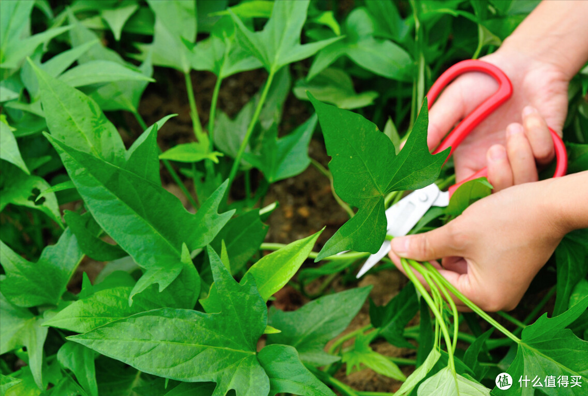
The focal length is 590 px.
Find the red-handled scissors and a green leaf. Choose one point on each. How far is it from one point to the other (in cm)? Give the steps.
Red-handled scissors: at (431, 192), depth ~ 42.7 cm
Green leaf: at (195, 339), depth ~ 33.9 cm
Offset across the image ~ 17.7 cm
Depth offset = 42.7 - 33.9 = 8.8 cm
Straight-line distance = sqrt(offset across the image**2 + depth offset**2) = sqrt(17.7**2 + 8.8**2) = 19.8 cm
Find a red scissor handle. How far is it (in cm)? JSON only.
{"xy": [483, 113], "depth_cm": 43.8}
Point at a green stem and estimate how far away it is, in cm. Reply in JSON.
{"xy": [250, 130], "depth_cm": 46.7}
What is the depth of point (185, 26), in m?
0.498
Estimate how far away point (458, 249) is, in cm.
39.2
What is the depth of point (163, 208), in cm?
37.4
